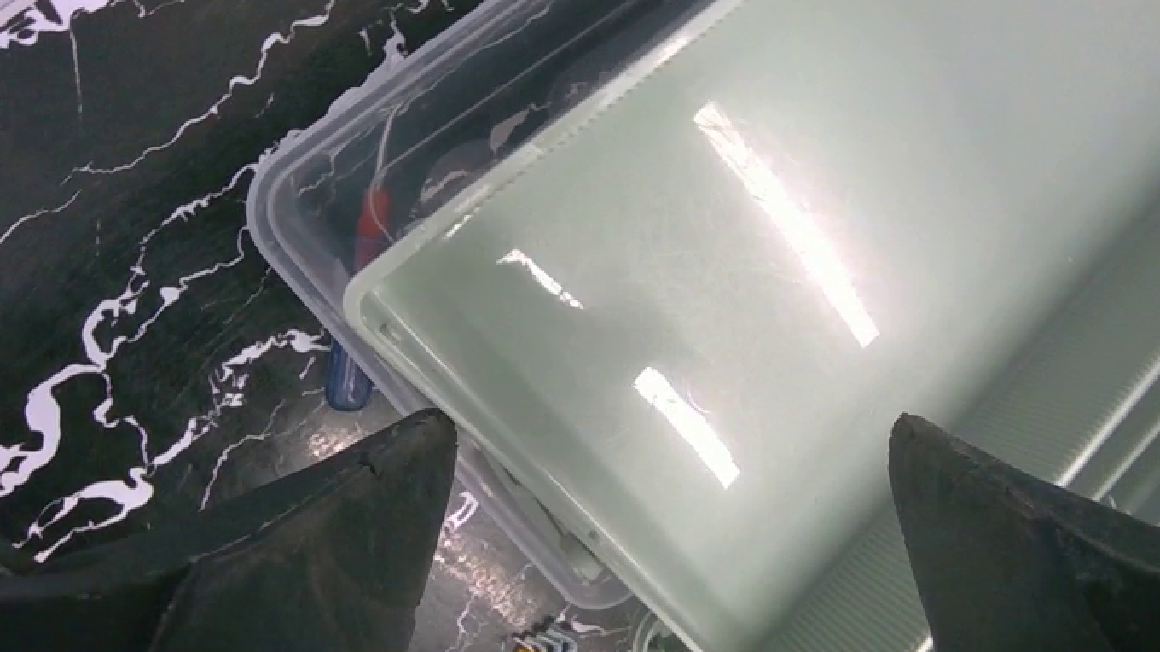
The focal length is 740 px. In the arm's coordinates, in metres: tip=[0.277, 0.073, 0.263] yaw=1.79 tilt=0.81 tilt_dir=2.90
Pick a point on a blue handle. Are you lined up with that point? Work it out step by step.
Blue handle: pixel (350, 391)
Spot straight below the gripper: (470, 298)
Error right in the picture: about -0.059 m
Error up in the picture: about -0.042 m
Picture right, in the arm's axes = (cos(yaw), sin(yaw)) = (cos(1.79), sin(1.79)) = (-0.217, 0.976)
Picture up, in the arm's axes = (-sin(yaw), cos(yaw)) = (-0.976, -0.217)
Move = error right * picture right + error up * picture up = -0.059 * (-0.217, 0.976) + (-0.042) * (-0.976, -0.217) = (0.054, -0.048) m
Target = tip + move = (0.277, 0.073) + (0.054, -0.048) = (0.331, 0.025) m
Distance to move = sqrt(0.054^2 + (-0.048)^2) = 0.072 m
Lined up (within 0.02 m)? 0.072 >= 0.02, so no
